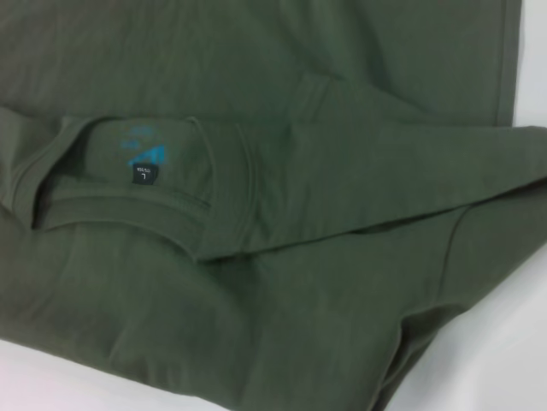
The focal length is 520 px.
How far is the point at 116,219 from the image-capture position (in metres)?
0.343

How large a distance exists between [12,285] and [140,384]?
131mm

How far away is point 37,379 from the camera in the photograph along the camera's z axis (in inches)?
12.48

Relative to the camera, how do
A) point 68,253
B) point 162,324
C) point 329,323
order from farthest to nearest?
point 68,253 > point 162,324 > point 329,323

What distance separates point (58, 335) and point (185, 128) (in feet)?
0.504

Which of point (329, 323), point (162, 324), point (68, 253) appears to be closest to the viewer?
point (329, 323)

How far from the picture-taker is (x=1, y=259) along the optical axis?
36.9cm

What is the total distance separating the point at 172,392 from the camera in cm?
27.9

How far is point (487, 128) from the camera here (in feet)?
0.878

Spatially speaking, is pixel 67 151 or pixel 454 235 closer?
pixel 454 235

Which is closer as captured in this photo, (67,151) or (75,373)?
(75,373)

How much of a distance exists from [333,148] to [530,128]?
0.101m

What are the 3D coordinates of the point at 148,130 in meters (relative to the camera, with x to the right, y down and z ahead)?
(-0.091, -0.054, 0.362)

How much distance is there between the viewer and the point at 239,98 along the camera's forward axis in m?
0.344

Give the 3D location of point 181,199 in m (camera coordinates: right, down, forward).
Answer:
(-0.062, -0.006, 0.329)

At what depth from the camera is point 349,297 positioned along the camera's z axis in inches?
9.98

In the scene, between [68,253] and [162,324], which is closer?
[162,324]

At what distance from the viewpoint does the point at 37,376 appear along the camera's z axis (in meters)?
0.318

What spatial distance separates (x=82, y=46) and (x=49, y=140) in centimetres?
8.9

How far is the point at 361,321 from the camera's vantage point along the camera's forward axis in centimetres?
24.7

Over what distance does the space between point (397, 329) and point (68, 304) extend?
8.19 inches

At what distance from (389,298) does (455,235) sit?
0.144ft

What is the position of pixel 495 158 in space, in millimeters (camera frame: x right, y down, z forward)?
(107, -24, 258)
